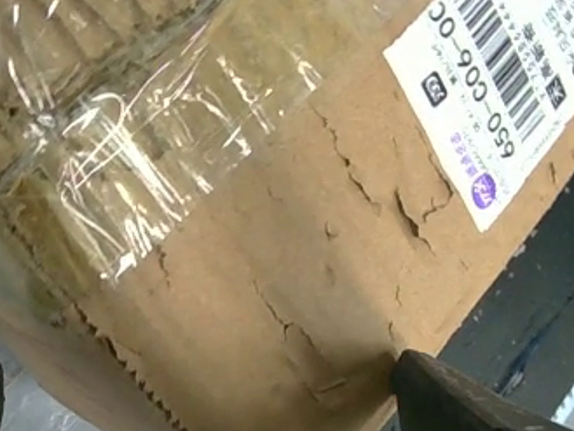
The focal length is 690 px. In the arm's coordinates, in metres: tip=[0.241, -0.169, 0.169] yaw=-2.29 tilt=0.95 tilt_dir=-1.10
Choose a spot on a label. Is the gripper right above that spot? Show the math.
Label: at (552, 6)
Where the gripper would land: (198, 371)
Gap right in the image ≈ 0.084 m
Gap up in the image ≈ 0.086 m
Image right, in the arm's axes = (cos(yaw), sin(yaw)) = (cos(-2.29), sin(-2.29)) = (-0.659, -0.752)
Image up, in the arm's axes = (-sin(yaw), cos(yaw)) = (0.752, -0.659)
Move = gap right · image right + gap up · image up = 0.084 · (-0.659, -0.752) + 0.086 · (0.752, -0.659) = (0.009, -0.120) m
Target = tip + move = (0.241, -0.169) + (0.009, -0.120) = (0.250, -0.289) m
Distance to move = √(0.009² + (-0.120)²) = 0.120 m
Lined up (within 0.02 m)? 0.120 ≥ 0.02, so no
